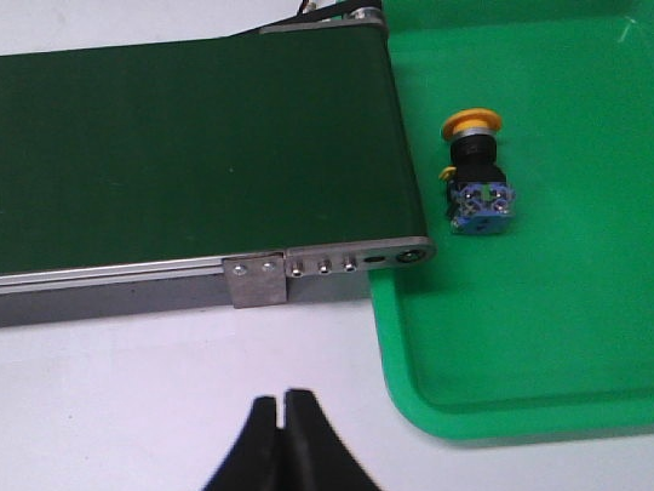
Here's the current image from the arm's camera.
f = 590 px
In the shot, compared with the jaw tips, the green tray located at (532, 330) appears higher.
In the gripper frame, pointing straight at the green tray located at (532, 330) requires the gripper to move down.
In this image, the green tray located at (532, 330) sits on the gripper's right.
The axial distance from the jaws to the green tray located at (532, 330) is 230 millimetres.
